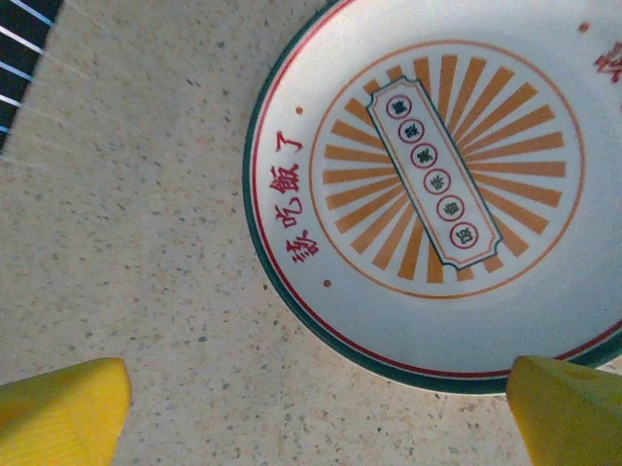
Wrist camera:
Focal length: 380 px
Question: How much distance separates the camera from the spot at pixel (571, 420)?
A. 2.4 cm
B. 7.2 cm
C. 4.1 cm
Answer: B

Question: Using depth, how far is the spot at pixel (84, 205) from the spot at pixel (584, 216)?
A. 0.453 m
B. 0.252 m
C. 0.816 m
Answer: B

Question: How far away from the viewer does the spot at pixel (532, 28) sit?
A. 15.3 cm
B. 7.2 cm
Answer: A

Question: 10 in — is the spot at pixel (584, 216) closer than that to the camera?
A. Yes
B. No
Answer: A

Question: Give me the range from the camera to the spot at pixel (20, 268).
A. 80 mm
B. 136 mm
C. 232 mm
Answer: C

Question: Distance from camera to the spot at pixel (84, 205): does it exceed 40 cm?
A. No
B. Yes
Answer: A

